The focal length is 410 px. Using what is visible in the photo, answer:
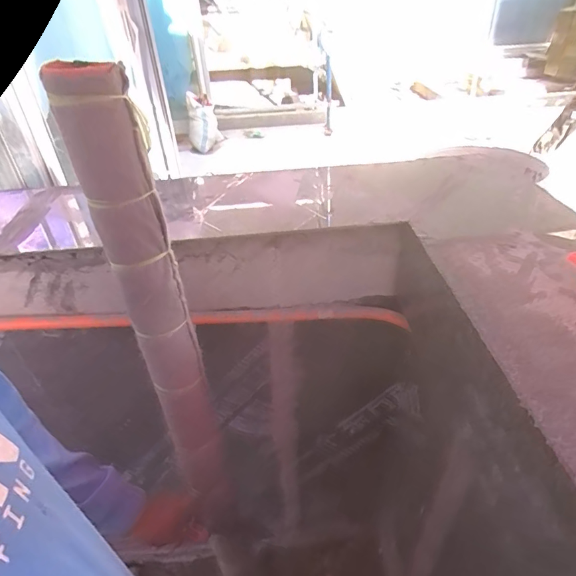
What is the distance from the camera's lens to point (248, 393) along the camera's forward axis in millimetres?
824

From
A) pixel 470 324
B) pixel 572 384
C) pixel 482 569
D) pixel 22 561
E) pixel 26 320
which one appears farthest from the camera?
pixel 26 320

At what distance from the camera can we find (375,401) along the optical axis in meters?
0.88

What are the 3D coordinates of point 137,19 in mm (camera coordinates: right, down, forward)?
(-776, -1379, 2115)

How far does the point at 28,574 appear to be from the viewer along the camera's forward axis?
0.645 feet

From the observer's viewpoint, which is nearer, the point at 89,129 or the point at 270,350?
the point at 89,129

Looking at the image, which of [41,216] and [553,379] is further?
[41,216]

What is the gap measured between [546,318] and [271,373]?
0.50 m

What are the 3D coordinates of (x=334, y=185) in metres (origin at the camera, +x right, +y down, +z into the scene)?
(0.079, -0.173, 0.693)

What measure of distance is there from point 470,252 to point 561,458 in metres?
0.27

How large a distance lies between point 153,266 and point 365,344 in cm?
45.9

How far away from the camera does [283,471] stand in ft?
3.39

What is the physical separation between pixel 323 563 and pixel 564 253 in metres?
1.14

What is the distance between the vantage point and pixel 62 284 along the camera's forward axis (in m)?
0.65

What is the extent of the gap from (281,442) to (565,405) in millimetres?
708

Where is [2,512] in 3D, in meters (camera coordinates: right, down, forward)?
(-0.136, 0.107, 0.196)

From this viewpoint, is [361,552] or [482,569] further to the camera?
[361,552]

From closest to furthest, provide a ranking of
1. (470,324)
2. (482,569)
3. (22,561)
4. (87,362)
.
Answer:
(22,561) → (470,324) → (482,569) → (87,362)

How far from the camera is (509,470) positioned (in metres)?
0.36

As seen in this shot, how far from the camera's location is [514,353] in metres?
0.36

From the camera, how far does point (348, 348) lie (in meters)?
0.78

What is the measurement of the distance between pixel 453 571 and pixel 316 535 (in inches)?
26.41

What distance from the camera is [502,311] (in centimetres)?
41.5
